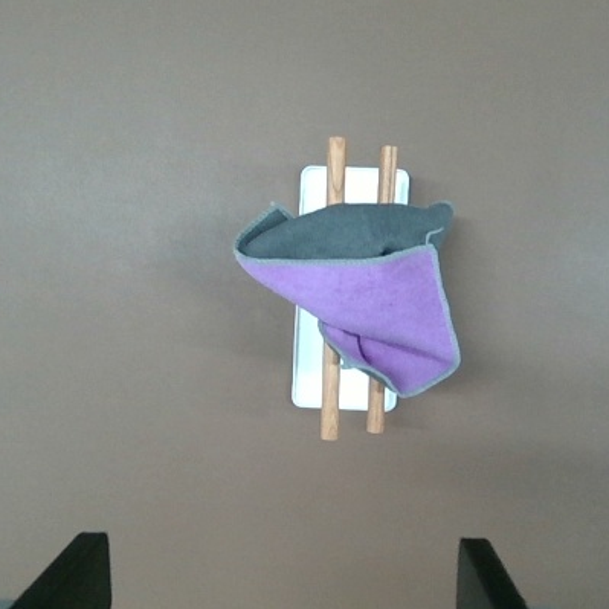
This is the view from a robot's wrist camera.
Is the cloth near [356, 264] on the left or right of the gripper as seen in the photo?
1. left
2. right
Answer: 2. right
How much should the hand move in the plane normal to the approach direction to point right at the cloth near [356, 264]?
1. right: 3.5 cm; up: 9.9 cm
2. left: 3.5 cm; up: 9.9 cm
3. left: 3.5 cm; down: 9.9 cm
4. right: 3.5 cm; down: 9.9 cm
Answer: 1. right: 3.5 cm; up: 9.9 cm
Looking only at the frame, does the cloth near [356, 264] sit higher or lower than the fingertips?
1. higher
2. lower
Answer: 1. higher
